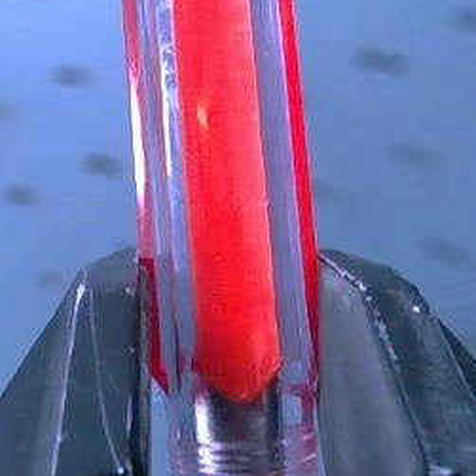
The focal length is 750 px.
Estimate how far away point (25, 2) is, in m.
0.185
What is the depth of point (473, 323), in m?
0.178
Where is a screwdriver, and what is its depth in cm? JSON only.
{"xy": [215, 150], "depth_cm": 9.4}
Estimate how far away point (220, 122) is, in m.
0.094
